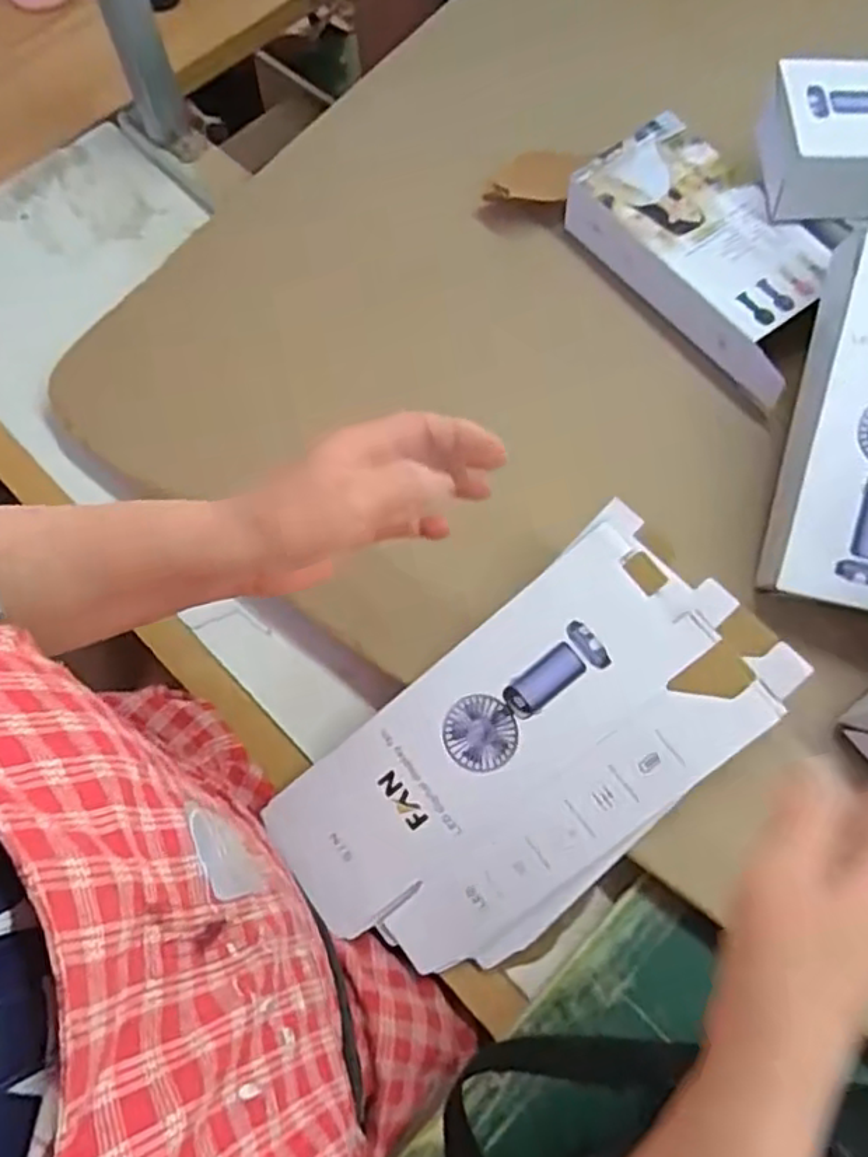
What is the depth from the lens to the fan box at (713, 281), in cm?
57.7
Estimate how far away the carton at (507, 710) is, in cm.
46.9
